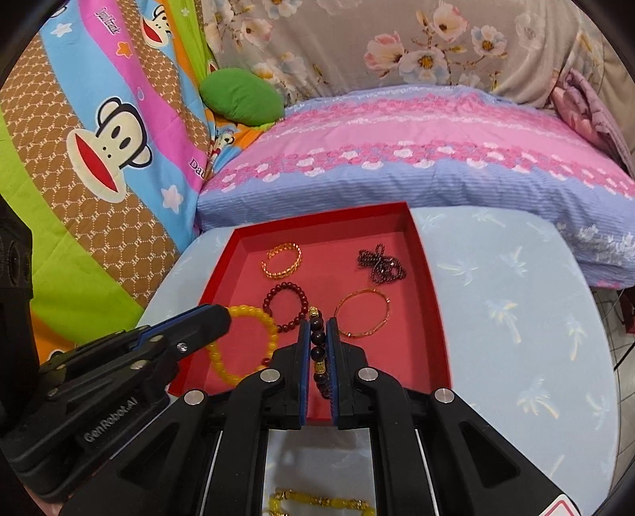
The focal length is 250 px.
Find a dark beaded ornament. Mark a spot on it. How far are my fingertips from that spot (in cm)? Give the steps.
Where the fingertips would meet: pixel (320, 334), depth ≈ 12.9 cm
Dark beaded ornament: pixel (387, 267), depth ≈ 27.2 cm
Ahead = object depth − fingertip depth = 27.2 − 12.9 = 14.3 cm
Right of the fingertips ≈ 7.6 cm
Down from the fingertips ≈ -3.6 cm
Total distance = √(ahead² + right² + down²) = √(14.3² + 7.6² + (-3.6)²) = 16.6 cm
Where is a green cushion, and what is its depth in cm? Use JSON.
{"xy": [239, 95], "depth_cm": 68.1}
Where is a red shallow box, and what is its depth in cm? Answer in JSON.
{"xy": [408, 348], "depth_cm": 20.7}
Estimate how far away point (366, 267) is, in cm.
28.8
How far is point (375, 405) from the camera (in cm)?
6.5
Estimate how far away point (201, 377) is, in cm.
22.7
